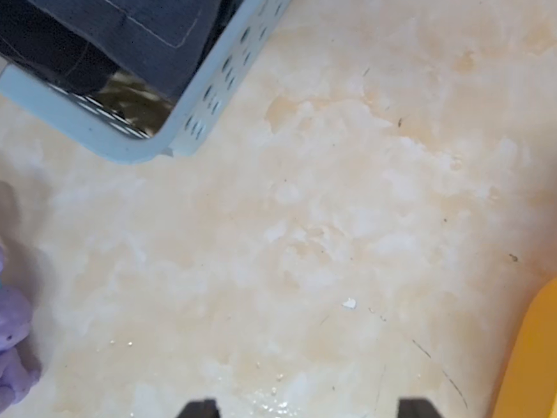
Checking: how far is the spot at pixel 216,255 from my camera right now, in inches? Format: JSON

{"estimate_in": 9.7}

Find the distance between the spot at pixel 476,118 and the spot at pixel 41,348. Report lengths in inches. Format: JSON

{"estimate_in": 10.7}

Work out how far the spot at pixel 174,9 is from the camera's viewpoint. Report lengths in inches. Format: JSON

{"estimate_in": 7.1}

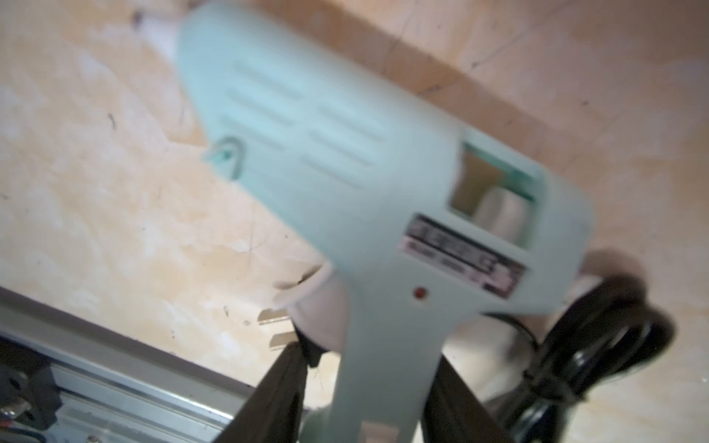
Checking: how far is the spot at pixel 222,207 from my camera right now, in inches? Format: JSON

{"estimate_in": 3.6}

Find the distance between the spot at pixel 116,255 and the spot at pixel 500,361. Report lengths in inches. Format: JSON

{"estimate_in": 6.7}

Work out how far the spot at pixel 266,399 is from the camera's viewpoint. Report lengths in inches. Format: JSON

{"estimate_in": 2.6}

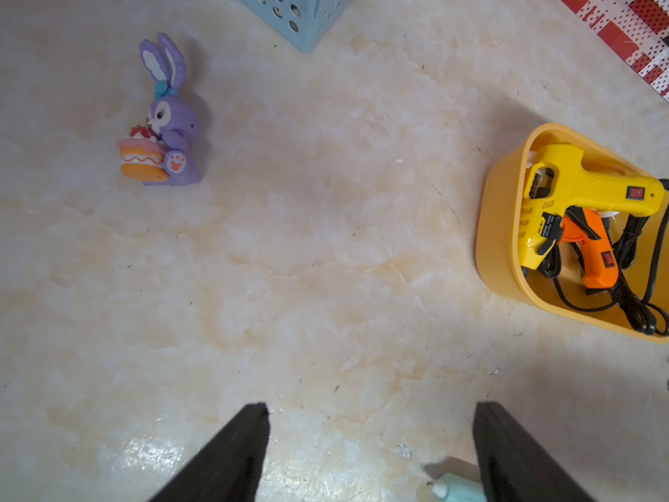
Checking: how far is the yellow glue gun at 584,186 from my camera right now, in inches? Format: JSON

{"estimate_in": 9.1}

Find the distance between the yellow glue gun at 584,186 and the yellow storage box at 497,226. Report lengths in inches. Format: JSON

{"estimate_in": 3.0}

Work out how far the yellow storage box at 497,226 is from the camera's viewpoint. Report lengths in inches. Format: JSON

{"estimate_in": 9.9}

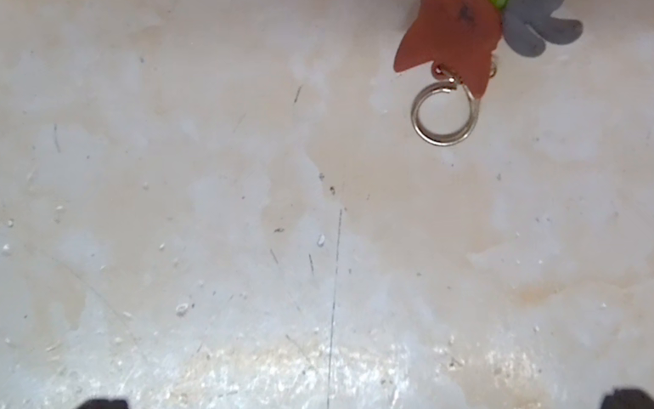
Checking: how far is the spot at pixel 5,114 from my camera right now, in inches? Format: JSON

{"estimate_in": 7.8}

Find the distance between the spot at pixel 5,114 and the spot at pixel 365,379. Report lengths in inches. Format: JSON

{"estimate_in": 6.0}

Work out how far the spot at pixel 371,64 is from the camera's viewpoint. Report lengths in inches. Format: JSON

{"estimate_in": 7.5}

